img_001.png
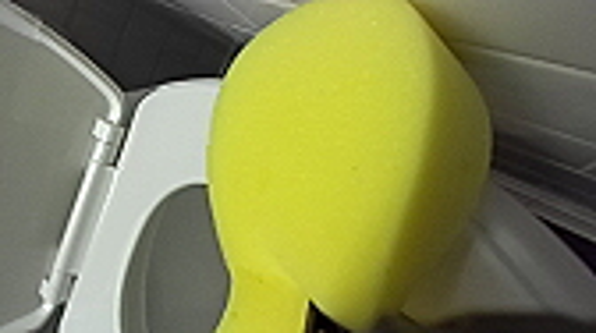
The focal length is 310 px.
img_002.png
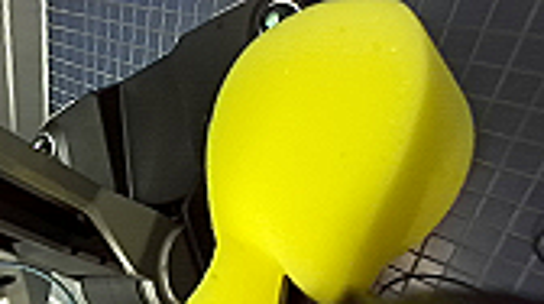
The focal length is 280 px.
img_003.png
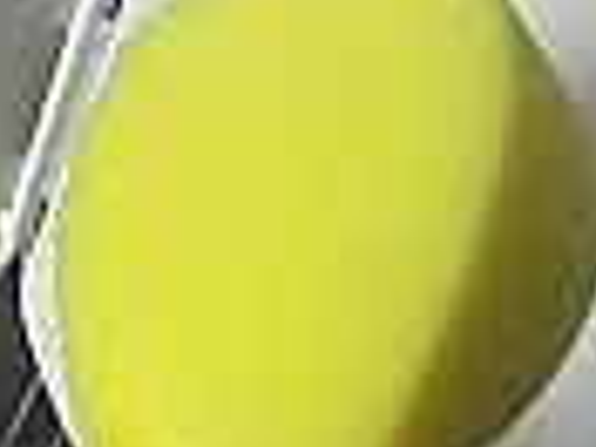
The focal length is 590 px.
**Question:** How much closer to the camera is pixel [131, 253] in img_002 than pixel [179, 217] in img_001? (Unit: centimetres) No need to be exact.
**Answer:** 5 centimetres

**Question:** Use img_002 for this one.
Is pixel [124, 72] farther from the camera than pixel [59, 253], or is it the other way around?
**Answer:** pixel [124, 72]

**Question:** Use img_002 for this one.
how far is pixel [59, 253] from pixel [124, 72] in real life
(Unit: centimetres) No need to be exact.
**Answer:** 65 centimetres

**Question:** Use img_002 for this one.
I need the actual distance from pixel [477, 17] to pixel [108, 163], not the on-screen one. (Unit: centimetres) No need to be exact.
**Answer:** 67 centimetres

